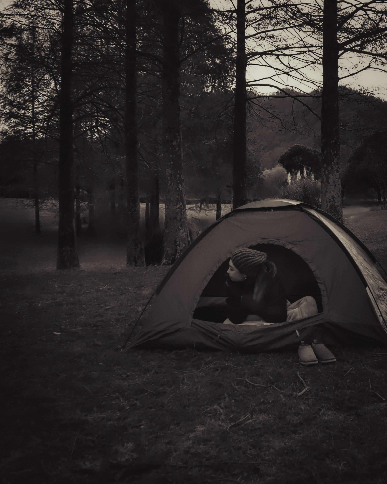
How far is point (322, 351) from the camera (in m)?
3.473
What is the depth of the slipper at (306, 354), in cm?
346.3
